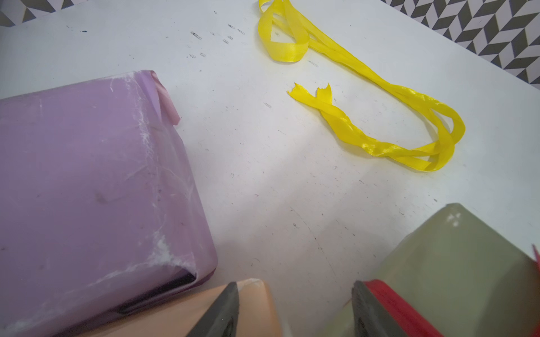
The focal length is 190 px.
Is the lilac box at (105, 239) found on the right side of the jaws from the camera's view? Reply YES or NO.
NO
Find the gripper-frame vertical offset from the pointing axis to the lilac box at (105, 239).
22 millimetres up
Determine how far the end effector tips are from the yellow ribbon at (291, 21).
329 millimetres
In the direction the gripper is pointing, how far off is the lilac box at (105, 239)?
6 millimetres
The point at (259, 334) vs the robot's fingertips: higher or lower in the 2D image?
lower
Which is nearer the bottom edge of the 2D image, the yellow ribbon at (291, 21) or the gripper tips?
the gripper tips
